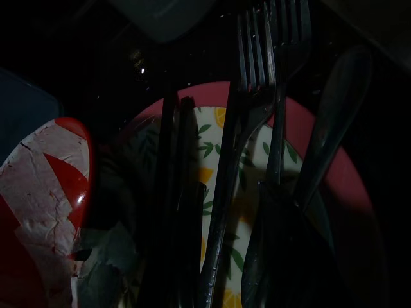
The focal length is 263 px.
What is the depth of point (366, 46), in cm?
14.8
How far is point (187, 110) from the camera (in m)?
0.176
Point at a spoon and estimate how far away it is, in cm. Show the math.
Pixel: (334, 109)
Edge pixels: (315, 121), (345, 133)
Size in the image = √((345 - 315)² + (133 - 121)²) = 32 px
Physical size ≈ 1.3 cm
Distance = focal length × physical size / size in the image = 263 × 1.3 / 32 = 10.7 cm
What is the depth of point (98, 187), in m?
0.115
